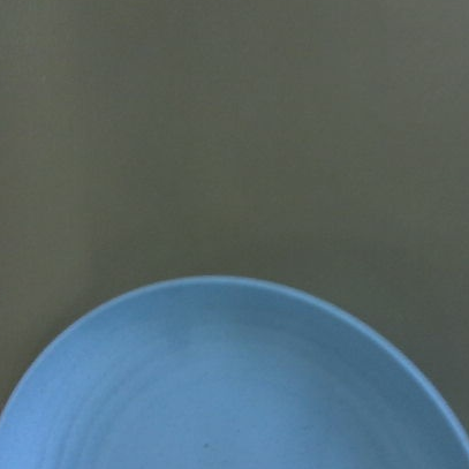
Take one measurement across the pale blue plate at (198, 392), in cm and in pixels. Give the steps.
True size ≈ 18.3 cm
Edge pixels: (14, 392), (436, 392)
Size in the image = 436 − 14 = 422 px
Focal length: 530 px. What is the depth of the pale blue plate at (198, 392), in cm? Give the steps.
Distance = focal length × true size ÷ size in the image = 530 × 18.3 ÷ 422 = 23.0 cm
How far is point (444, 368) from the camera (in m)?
0.225
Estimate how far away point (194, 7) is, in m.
0.257
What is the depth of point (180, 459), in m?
0.246
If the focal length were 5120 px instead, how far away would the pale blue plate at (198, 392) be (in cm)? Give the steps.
Distance = focal length × true size ÷ size in the image = 5120 × 18.3 ÷ 422 = 222.0 cm
